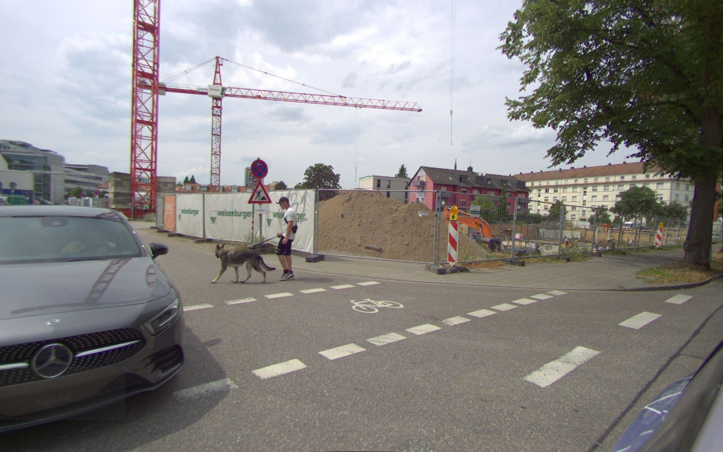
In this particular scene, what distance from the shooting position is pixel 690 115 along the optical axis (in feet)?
43.2

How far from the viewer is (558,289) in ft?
25.2

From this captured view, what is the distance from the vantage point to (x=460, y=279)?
828cm

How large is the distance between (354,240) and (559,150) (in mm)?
10251

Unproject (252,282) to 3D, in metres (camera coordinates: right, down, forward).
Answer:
(-2.05, 1.15, 7.33)

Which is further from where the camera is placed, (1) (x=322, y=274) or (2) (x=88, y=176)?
(2) (x=88, y=176)

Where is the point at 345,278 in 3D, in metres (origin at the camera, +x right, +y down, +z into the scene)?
(-0.24, 1.18, 8.00)

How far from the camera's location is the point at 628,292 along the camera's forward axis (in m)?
7.69

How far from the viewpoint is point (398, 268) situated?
9.46 meters

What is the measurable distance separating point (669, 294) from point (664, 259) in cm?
922

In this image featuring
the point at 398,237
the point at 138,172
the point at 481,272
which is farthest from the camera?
the point at 138,172

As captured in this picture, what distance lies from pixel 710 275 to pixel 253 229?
46.8 ft

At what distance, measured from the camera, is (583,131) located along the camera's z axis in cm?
1644

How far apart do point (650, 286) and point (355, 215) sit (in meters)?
10.6

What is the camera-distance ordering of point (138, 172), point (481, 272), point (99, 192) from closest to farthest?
point (481, 272), point (138, 172), point (99, 192)

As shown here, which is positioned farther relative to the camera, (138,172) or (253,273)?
(138,172)

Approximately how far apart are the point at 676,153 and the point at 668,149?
4.41 ft

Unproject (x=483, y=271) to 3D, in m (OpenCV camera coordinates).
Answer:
(3.24, 1.22, 9.55)

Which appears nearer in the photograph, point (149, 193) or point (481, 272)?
point (481, 272)

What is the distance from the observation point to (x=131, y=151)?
3728 cm

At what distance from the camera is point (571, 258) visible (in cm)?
1332

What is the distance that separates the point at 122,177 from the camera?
3525cm

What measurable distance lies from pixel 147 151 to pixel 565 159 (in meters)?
36.3
